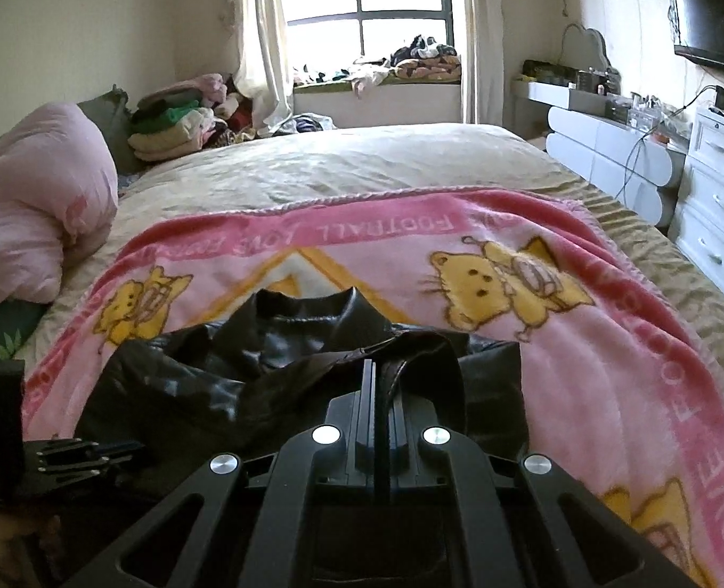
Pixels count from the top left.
Say which is nearer to the lens: the spot at pixel 154,486 or the beige bed seen at 356,163. Answer: The spot at pixel 154,486
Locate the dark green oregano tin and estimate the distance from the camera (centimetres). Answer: There isn't a dark green oregano tin in this view.
